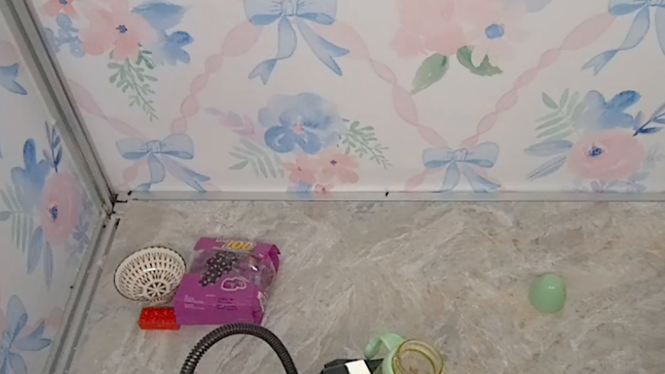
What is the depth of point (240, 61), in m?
1.055
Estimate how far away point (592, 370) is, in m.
1.003
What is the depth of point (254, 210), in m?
1.220
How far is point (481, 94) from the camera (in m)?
1.098
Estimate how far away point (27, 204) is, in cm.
101.8
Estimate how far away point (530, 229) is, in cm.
119.4
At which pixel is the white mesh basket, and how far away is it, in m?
(149, 274), 1.093 m
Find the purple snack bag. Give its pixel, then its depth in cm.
(226, 281), 101.9 cm
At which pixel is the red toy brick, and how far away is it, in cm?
(147, 318), 103.2 cm
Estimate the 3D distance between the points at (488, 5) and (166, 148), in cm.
62.8
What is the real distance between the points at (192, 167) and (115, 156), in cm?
14.0
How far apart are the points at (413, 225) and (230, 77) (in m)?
0.416
